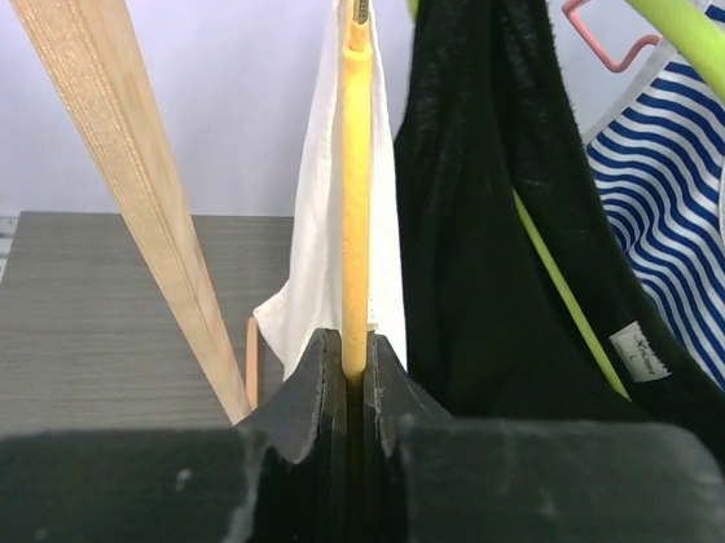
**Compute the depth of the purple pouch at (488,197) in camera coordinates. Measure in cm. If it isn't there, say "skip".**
skip

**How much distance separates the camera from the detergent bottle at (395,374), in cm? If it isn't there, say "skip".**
skip

